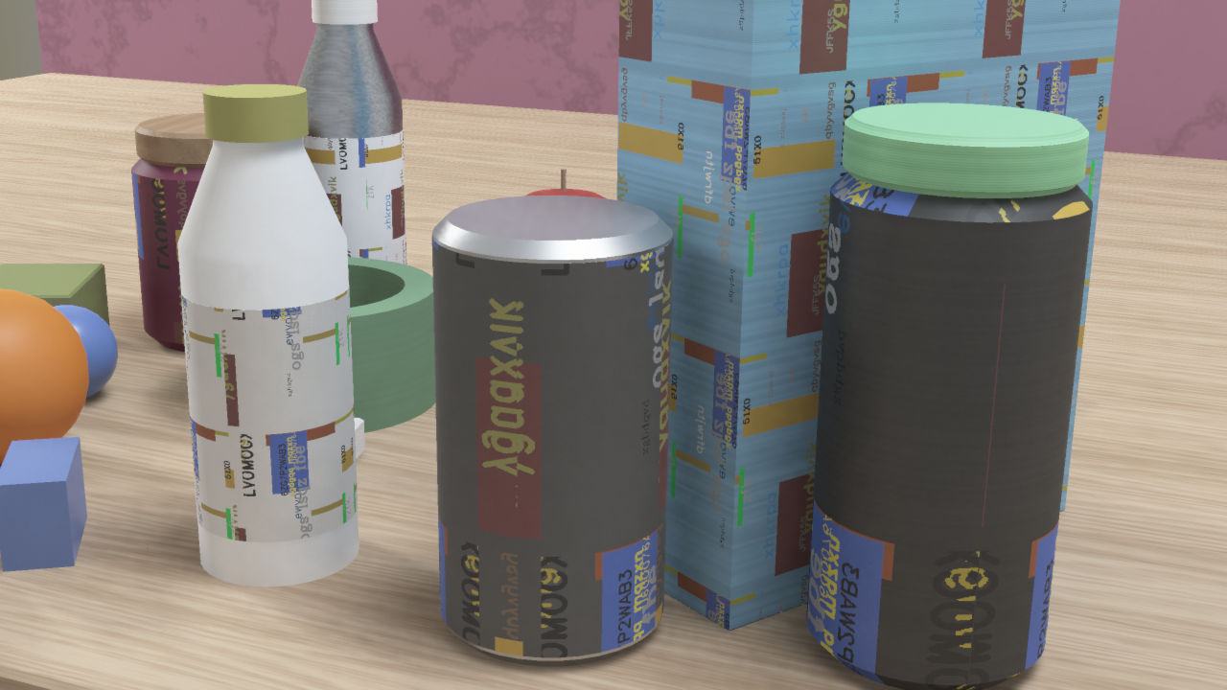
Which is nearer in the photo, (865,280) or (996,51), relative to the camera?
(865,280)

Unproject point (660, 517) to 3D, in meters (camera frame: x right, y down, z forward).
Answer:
(0.013, 0.049, 0.433)

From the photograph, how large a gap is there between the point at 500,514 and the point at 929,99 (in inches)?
6.76

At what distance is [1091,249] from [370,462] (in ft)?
0.883

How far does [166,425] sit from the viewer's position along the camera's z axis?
60.8cm

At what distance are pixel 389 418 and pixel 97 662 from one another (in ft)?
0.654

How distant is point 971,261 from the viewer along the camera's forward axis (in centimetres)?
37.4

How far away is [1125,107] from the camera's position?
1.240 meters

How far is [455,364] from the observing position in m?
0.409

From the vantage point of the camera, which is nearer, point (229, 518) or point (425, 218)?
point (229, 518)

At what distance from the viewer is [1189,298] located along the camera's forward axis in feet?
2.671

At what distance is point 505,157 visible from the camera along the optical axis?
1191 millimetres

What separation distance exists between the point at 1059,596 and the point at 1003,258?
0.481 feet

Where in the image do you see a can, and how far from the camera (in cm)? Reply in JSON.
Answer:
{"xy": [552, 425], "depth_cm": 40.1}

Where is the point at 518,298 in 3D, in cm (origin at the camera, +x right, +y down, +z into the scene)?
(-2.4, -1.2, 39.2)

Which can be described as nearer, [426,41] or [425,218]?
[425,218]

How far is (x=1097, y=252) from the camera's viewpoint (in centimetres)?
91.2

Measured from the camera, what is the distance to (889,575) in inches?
15.89

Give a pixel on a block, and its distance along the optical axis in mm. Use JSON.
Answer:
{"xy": [41, 504], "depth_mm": 476}
